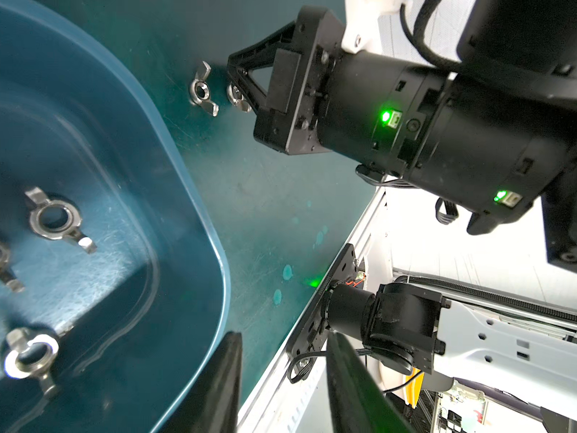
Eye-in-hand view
The distance of the surface at 430,324 from the storage box located at 206,225 is about 28.4 centimeters.
The distance of the surface at 416,323 from the surface at 163,266 is about 27.7 centimeters.
The distance of the surface at 81,245 from the surface at 306,16 is about 16.0 centimeters.
